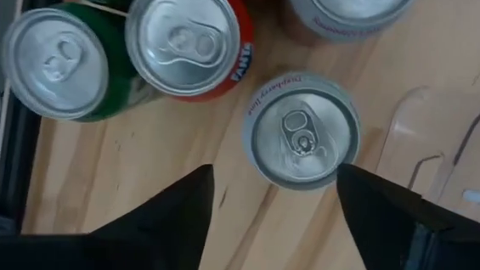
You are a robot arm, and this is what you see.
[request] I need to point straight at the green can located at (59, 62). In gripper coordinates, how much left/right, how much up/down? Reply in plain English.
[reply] Aligning the claw with the green can located at (59, 62) in gripper coordinates takes 0.105 metres to the left and 0.041 metres up.
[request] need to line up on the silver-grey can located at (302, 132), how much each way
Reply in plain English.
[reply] For the TCP to aim directly at the silver-grey can located at (302, 132), the required in-plane correction is 0.017 metres to the right and 0.008 metres up.
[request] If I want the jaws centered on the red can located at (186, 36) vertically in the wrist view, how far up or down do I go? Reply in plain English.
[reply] On the wrist cam picture, the red can located at (186, 36) is away from where the fingers aim, vertically, by 0.052 metres up.
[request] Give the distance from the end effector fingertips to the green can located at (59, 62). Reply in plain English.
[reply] The green can located at (59, 62) lies roughly 0.120 metres from the fingertips.
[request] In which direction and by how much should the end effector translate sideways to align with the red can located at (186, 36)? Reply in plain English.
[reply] The lateral shift required before the jaws line up with the red can located at (186, 36) is 0.039 metres to the left.
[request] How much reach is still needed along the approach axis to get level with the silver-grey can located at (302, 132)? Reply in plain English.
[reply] Looking down the gripper's axis, the fingertips are behind the silver-grey can located at (302, 132) by 0.031 metres.
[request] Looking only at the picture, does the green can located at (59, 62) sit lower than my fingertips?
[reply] No.
